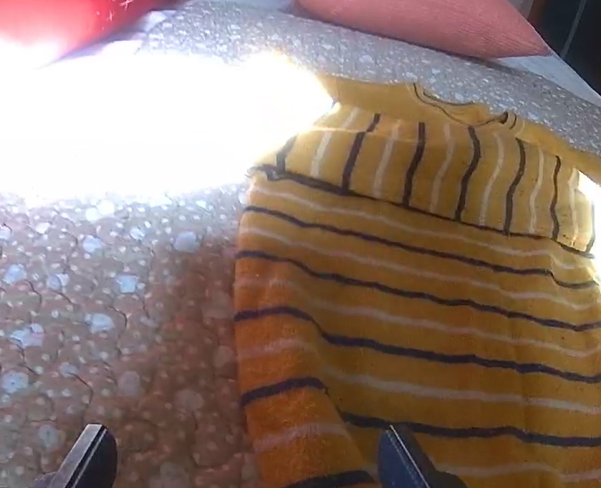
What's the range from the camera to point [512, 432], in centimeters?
18.0 centimeters
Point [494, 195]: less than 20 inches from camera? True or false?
true
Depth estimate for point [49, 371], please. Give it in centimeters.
16.1 centimeters
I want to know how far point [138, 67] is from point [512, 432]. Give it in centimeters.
44.3 centimeters
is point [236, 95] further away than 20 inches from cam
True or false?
false
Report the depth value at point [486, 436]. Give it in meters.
0.177 meters
